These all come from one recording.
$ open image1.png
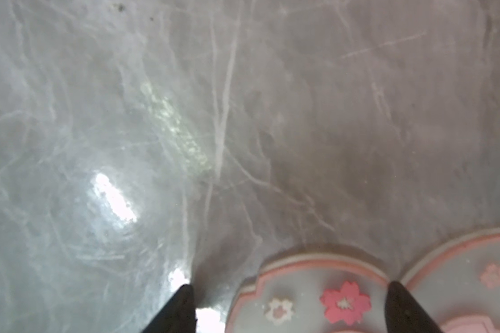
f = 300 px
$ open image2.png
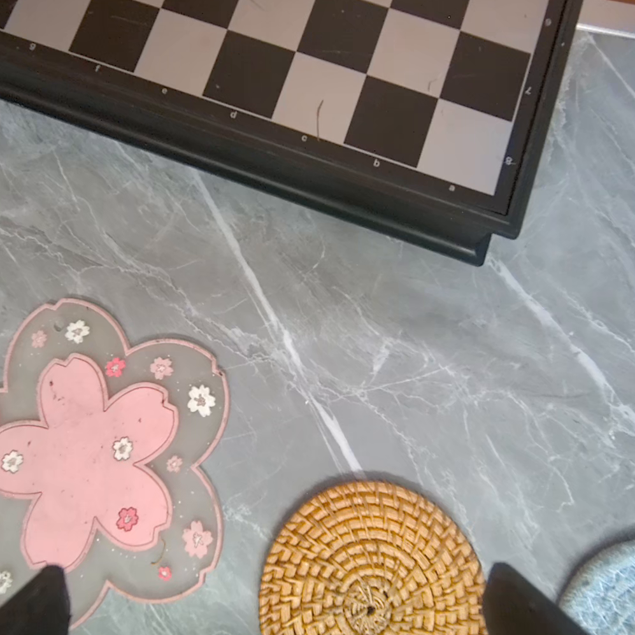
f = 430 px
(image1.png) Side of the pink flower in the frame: right.
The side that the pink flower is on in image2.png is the left.
